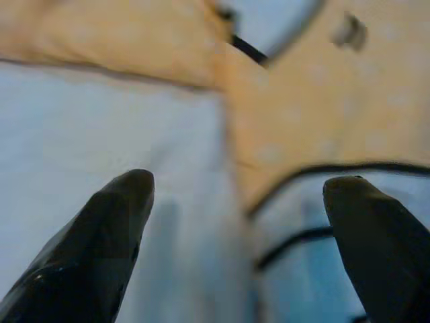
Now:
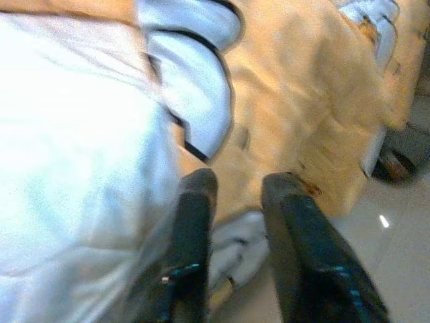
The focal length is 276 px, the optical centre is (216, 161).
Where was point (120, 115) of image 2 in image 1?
out of view
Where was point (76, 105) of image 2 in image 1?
out of view
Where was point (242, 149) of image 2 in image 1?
out of view
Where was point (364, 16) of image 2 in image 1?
out of view
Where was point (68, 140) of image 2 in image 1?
out of view
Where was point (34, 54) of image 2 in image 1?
out of view
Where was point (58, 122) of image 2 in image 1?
out of view
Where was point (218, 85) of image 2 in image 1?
out of view
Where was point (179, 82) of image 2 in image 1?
out of view
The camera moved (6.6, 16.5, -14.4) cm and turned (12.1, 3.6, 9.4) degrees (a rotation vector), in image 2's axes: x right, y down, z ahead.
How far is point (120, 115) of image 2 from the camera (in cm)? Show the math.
Match in image 1: out of view, so can't triangulate
Depth ≈ 22.2 cm
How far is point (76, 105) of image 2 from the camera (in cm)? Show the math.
Match in image 1: out of view, so can't triangulate
Depth ≈ 22.1 cm
